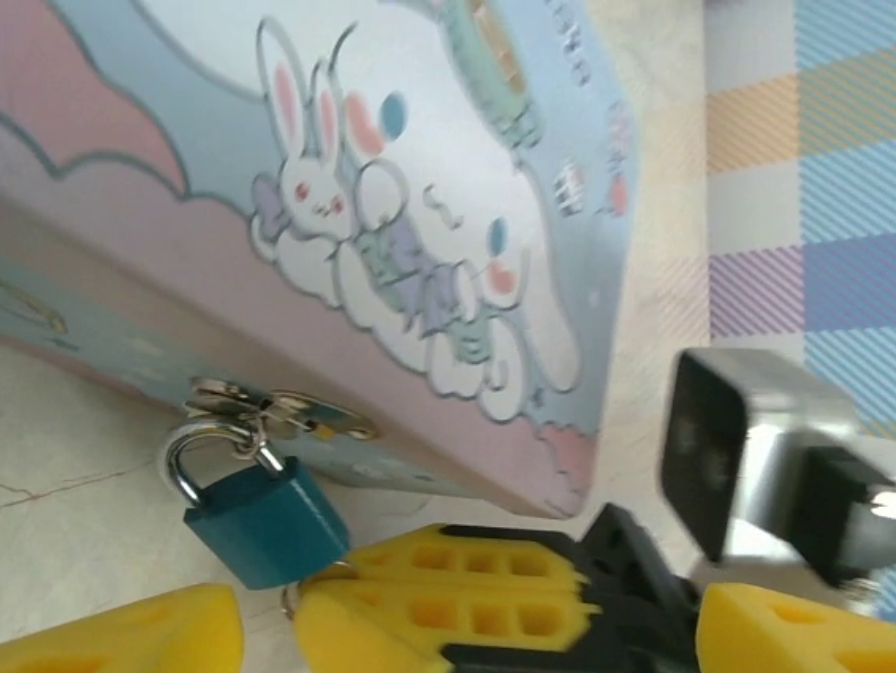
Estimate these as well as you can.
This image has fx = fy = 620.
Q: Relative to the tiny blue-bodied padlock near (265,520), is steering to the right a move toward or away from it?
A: Away from.
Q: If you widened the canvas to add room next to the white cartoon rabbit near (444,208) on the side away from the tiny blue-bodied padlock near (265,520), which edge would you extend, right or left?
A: Right.
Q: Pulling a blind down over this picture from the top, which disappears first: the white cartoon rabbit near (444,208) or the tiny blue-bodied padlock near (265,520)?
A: The white cartoon rabbit.
